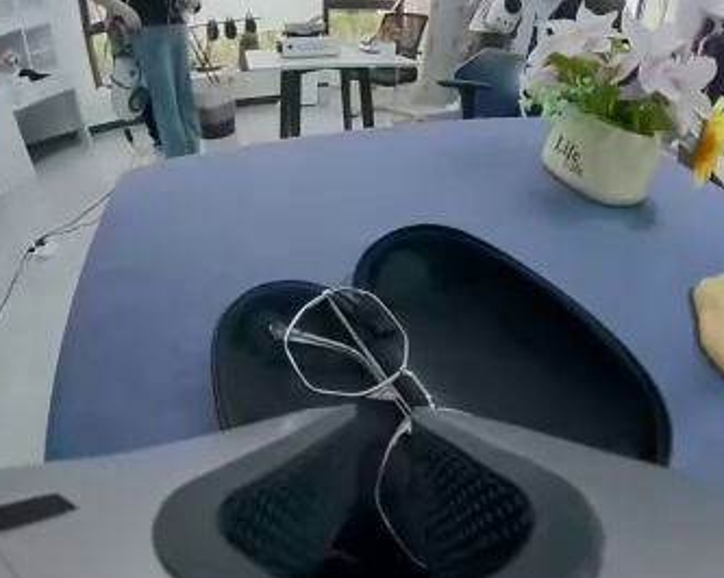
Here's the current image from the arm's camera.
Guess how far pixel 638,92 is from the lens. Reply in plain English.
Maybe 19.5 centimeters.
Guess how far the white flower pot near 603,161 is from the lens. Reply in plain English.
Maybe 26.2 centimeters.
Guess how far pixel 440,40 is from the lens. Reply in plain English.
Maybe 286.5 centimeters.
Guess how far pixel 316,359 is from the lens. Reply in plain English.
Maybe 15.8 centimeters.
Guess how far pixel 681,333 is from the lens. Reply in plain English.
Maybe 16.5 centimeters.
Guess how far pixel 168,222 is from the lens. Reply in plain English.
Maybe 25.4 centimeters.
